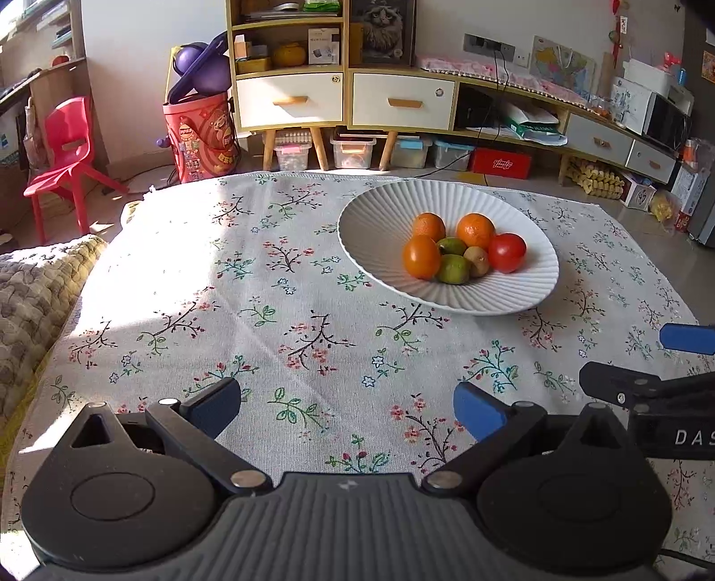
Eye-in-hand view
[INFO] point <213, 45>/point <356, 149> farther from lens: point <356, 149>
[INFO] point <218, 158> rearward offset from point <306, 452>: 0.919 m
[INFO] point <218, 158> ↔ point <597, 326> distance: 1.269 m
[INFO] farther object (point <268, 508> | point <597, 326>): point <597, 326>
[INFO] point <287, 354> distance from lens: 0.244 m
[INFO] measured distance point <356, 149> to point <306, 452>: 1.202 m
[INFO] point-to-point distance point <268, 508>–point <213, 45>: 1.259 m
